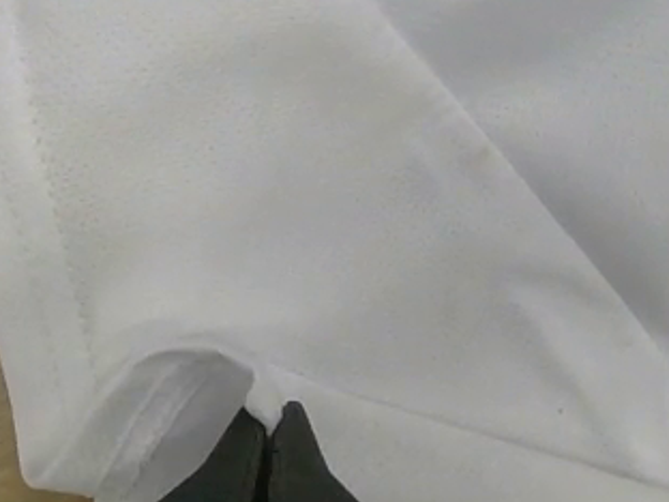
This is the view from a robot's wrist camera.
viewer distance to pixel (607, 65) = 157 mm
pixel (530, 54) distance from viewpoint = 157 mm
pixel (337, 273) range from camera = 157 mm
true distance pixel (414, 494) to pixel (337, 273) = 44 mm
spatial distance pixel (530, 54) to pixel (288, 22) = 44 mm
depth of pixel (288, 22) = 151 mm
pixel (414, 494) camera distance = 155 mm
